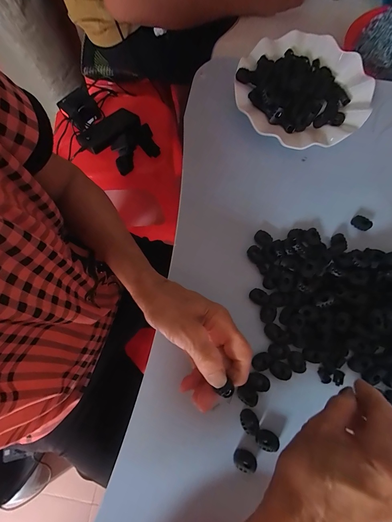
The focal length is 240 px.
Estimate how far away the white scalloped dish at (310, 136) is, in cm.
32.5
